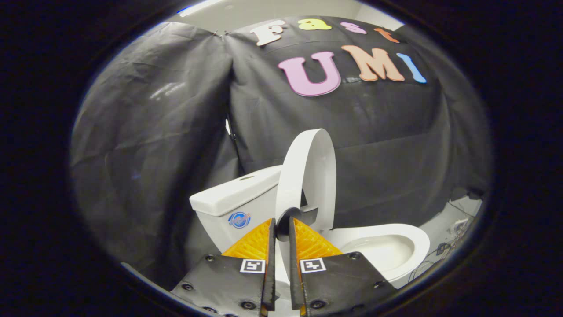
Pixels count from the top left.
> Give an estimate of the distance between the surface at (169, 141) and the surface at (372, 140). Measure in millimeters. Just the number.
839
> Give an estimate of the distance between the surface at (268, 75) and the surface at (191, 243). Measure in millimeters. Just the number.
936
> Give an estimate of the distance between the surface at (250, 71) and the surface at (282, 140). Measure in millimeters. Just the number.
503
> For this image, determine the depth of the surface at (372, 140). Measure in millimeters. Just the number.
601
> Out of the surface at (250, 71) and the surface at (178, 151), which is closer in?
surface at (178, 151)
